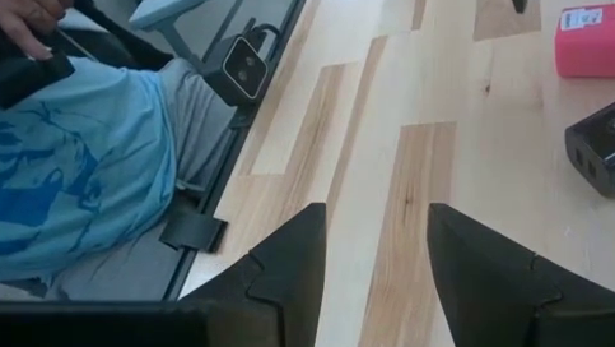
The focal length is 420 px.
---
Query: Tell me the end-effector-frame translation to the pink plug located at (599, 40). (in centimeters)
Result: 13.1 to the right, 3.2 up, 13.5 forward
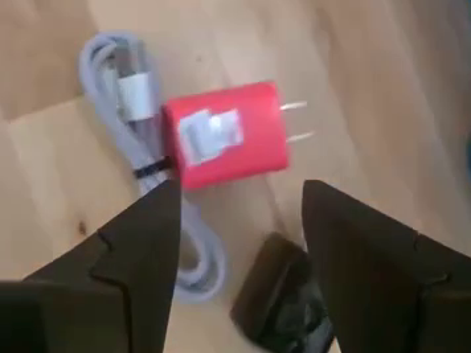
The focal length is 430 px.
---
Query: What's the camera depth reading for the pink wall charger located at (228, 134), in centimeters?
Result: 14.7
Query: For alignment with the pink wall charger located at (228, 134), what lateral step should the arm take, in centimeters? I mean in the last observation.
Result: 0.2 to the left
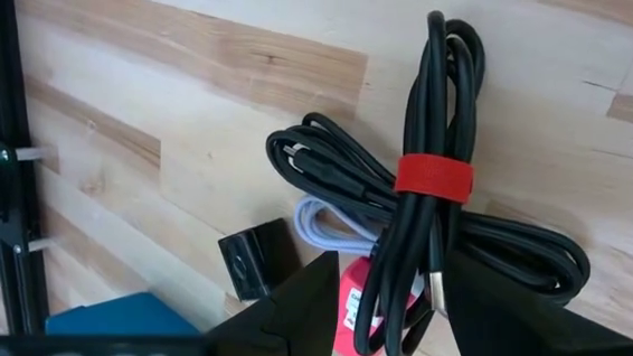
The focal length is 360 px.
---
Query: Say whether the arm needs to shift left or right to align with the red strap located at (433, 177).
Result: right
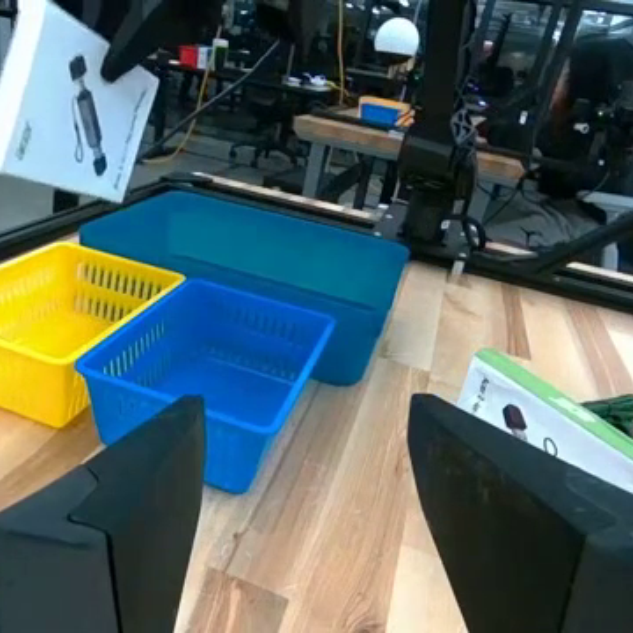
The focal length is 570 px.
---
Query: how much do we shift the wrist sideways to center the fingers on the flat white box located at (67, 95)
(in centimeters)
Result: 11.2 to the left
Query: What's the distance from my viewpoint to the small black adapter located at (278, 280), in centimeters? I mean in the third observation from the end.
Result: 16.4
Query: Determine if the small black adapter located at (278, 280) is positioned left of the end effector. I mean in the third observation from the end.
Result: no
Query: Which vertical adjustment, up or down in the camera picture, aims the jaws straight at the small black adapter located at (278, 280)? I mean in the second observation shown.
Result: down
